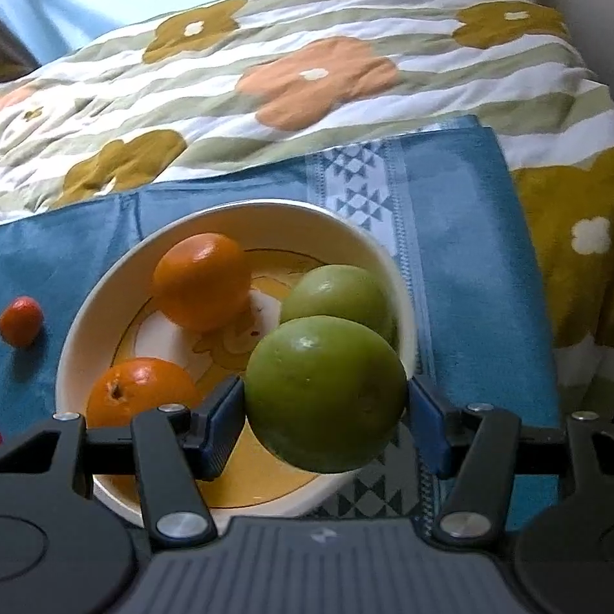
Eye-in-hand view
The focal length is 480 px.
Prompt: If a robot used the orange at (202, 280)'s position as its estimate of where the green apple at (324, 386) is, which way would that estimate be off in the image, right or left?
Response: left

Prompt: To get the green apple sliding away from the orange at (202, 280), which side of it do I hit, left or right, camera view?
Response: left

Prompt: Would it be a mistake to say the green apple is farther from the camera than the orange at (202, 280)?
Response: yes

